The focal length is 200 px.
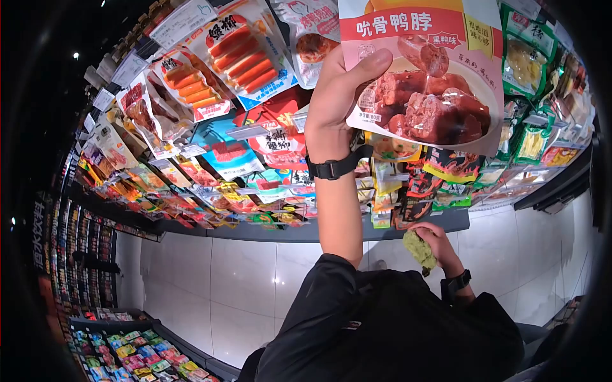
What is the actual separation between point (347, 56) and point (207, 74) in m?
0.32

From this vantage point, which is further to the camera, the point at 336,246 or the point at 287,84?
the point at 287,84

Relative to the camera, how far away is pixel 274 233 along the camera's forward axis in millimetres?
1658

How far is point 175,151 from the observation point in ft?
1.36

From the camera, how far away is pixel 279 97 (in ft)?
1.48

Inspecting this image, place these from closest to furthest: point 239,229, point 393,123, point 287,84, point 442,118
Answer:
point 442,118
point 393,123
point 287,84
point 239,229

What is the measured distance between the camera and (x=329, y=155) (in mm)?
247

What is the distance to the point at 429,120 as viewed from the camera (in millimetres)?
140

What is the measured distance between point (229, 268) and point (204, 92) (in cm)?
186.9

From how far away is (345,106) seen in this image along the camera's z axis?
193 millimetres

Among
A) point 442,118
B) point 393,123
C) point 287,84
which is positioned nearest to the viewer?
point 442,118

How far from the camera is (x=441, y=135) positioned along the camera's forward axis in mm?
141

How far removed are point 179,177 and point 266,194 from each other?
41.3 centimetres

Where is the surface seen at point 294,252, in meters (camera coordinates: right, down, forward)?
(-0.147, 0.617, 1.681)

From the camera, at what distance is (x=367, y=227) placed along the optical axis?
1394 mm

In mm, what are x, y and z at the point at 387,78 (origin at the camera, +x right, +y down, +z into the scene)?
(75, -102, 161)

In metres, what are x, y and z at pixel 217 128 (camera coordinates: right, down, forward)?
(-0.266, -0.156, 0.497)

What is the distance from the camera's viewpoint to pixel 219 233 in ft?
5.85

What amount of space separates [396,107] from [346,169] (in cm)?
11.9

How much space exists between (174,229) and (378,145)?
2672 millimetres

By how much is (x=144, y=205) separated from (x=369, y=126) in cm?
199.9

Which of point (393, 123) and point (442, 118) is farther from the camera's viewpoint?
point (393, 123)

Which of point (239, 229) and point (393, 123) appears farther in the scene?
point (239, 229)
